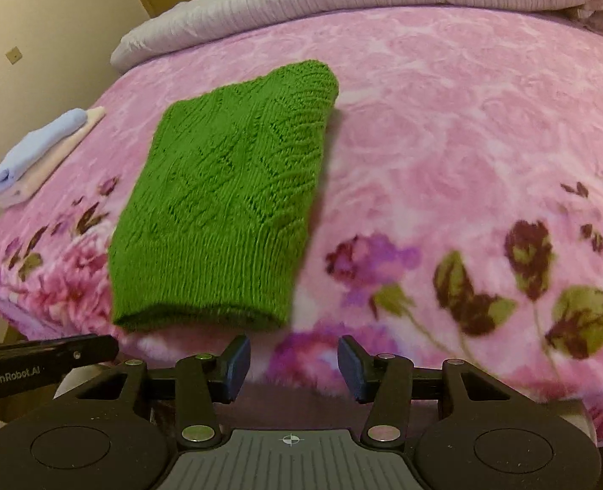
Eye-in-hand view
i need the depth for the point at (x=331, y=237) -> 233 mm
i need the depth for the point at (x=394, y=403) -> 68 mm
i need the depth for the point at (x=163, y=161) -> 292 mm
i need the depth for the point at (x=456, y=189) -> 233 mm
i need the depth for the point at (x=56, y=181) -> 481 mm
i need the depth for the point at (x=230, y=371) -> 96 mm
